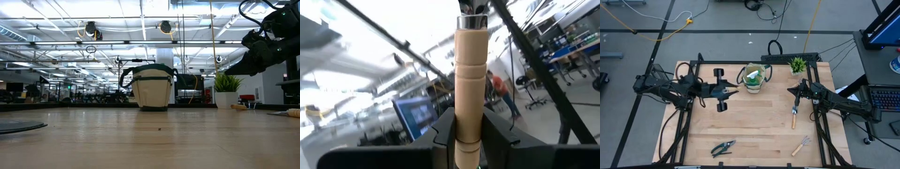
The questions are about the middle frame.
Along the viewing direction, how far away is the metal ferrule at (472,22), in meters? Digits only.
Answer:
0.07
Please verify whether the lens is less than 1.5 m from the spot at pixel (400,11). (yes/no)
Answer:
no
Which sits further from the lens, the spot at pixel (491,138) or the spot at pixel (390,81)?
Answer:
spot at pixel (390,81)
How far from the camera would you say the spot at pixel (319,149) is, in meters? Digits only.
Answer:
3.93
